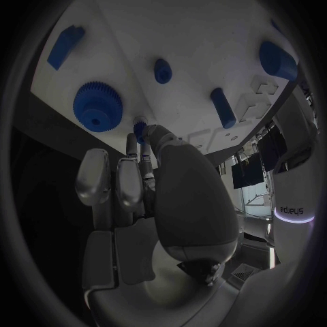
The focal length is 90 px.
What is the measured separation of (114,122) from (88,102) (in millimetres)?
40

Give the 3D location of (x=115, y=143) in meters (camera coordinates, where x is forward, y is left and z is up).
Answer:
(0.168, 0.092, 0.032)

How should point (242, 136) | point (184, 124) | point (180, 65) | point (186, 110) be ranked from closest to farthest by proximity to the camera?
point (180, 65)
point (186, 110)
point (184, 124)
point (242, 136)

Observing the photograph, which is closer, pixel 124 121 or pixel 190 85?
pixel 190 85

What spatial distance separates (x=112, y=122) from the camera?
0.103 meters

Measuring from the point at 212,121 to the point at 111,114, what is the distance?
0.173 metres

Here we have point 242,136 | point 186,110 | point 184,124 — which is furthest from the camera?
point 242,136

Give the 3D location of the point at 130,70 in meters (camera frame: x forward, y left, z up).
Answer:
(0.067, 0.030, 0.071)

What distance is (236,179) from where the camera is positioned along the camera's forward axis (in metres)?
1.241

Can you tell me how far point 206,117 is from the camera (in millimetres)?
145

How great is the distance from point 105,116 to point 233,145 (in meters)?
0.395

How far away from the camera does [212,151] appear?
309 mm

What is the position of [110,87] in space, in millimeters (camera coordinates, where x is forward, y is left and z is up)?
(75, 53, 64)

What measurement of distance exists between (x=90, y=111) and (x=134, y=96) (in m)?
0.052

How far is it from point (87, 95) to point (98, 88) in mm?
13

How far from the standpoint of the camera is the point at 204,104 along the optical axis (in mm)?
103

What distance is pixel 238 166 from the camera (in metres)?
1.212

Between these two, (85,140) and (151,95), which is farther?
(85,140)

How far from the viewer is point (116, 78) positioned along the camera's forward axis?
0.070m

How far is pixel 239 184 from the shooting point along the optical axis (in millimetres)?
1165

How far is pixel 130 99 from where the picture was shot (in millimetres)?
97

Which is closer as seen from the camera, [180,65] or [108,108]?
[180,65]

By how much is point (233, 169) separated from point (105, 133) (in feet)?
6.074
